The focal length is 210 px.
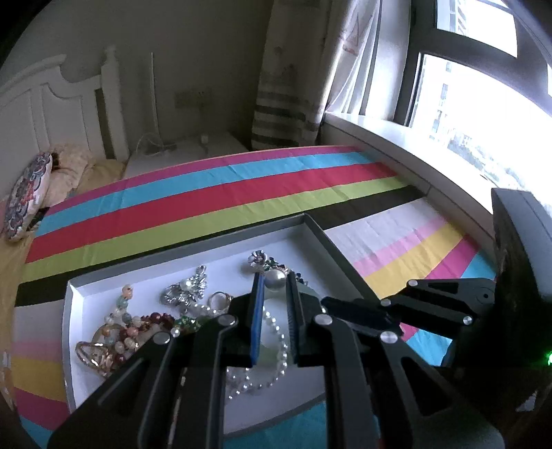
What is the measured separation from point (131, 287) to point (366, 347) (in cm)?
20.0

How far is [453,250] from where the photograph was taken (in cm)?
26.5

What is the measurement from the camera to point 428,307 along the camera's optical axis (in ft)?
0.346

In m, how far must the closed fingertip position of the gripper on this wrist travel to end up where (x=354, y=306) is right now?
0.059

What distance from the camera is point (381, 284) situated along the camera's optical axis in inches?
8.58

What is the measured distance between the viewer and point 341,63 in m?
0.488

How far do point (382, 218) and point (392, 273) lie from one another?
110mm

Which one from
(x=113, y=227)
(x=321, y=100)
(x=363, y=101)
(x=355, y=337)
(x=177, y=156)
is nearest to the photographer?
(x=355, y=337)

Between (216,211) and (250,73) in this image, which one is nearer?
(216,211)

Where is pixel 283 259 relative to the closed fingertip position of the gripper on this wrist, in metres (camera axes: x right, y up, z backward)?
(0.010, -0.001, -0.103)

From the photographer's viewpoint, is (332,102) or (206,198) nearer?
(206,198)

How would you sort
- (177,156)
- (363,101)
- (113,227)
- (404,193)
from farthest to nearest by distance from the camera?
(177,156) → (363,101) → (404,193) → (113,227)

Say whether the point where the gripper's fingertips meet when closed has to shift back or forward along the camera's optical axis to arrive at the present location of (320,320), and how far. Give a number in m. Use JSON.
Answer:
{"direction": "back", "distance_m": 0.053}

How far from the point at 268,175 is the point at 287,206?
3.70 inches

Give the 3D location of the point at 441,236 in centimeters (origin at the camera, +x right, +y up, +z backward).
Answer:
(29.3, -1.6, -29.1)

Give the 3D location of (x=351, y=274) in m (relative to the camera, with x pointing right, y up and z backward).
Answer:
(0.074, -0.047, -0.196)

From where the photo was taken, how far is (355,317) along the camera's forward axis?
131 mm

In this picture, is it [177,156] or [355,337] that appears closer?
[355,337]

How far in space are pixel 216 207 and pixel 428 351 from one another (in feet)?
1.077

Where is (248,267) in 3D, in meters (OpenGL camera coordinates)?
(-0.028, -0.043, -0.222)

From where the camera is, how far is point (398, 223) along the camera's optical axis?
30.4cm

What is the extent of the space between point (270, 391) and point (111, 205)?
361 mm

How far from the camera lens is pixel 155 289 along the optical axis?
0.612ft

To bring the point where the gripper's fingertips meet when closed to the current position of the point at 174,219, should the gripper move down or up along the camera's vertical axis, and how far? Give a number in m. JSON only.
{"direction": "up", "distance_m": 0.045}

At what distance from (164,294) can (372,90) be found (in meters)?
0.886

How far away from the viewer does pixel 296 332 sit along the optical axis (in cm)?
7.6

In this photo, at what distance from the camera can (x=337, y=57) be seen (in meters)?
0.450
